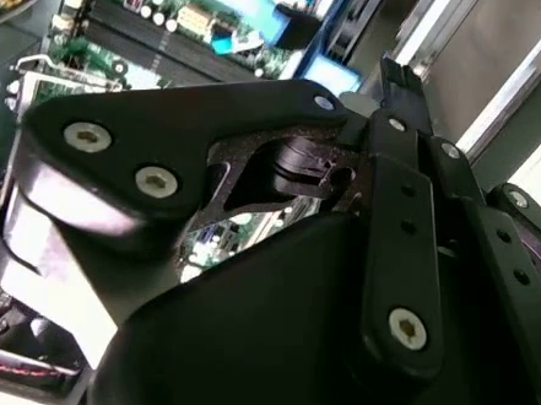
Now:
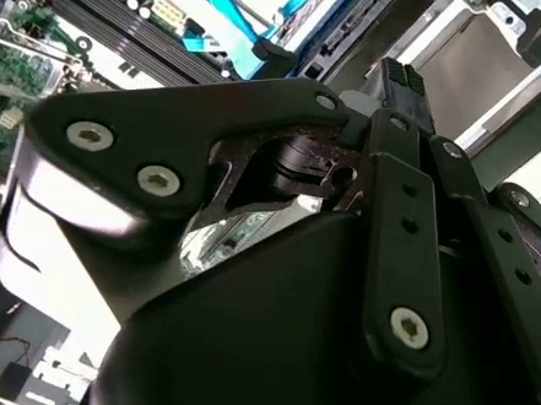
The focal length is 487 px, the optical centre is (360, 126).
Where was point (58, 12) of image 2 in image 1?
[91, 40]
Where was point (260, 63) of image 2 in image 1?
[283, 27]
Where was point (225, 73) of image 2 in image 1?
[258, 72]
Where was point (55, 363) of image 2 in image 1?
hidden
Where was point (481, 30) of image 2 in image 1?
out of view
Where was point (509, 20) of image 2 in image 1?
out of view
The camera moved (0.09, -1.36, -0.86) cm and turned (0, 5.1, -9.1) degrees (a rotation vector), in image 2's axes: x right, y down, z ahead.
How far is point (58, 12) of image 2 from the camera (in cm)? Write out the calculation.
In image 1: (91, 40)
Lens distortion: small
With the camera's turn undone = (91, 40) rotated by (0, -5.1, 9.1) degrees = (50, -12)
Disparity in y = -12 - 12 = -24 px
Pixels from centre = -12 - 126 = -138 px
Depth = (focal length × move down - pixels from centre × move ahead) / disparity = (487 × (-1.36) - (-138) × (-0.86)) / (-24) = (-662.32 - 118.68) / (-24) = -781 / (-24) = 32.5 cm
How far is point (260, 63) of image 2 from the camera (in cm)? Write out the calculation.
In image 1: (283, 27)
Lens distortion: small
With the camera's turn undone = (283, 27) rotated by (0, -5.1, 9.1) degrees = (255, 11)
Disparity in y = 11 - 63 = -52 px
Pixels from centre = 11 - 126 = -115 px
Depth = (focal length × move down - pixels from centre × move ahead) / disparity = (487 × (-1.36) - (-115) × (-0.86)) / (-52) = (-662.32 - 98.9) / (-52) = -761.22 / (-52) = 14.6 cm
